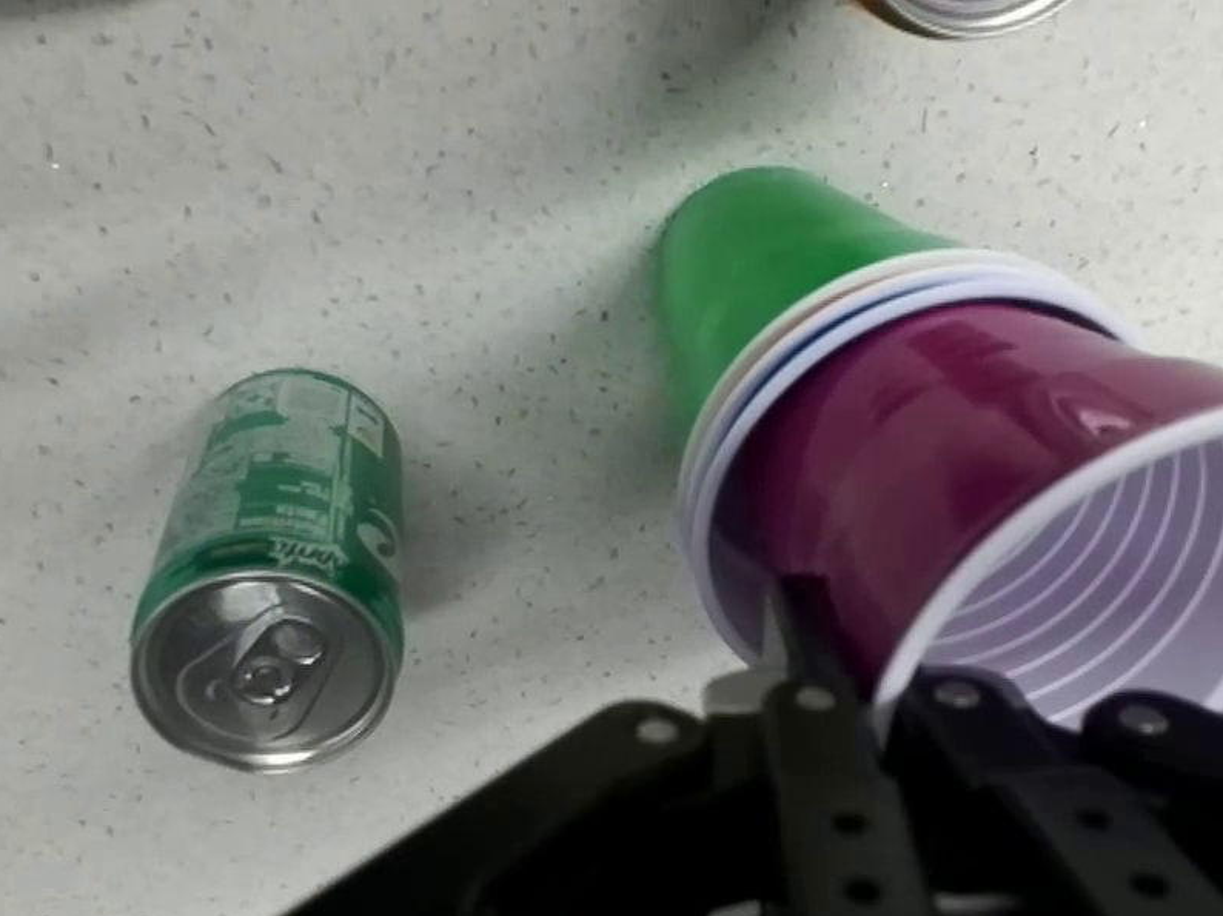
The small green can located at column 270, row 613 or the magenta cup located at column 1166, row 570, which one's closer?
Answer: The nearer one is the magenta cup.
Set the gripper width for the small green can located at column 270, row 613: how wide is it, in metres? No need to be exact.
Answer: 0.05 m wide.
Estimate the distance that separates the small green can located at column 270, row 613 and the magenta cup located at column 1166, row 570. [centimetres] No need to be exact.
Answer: Looks like 17 cm.
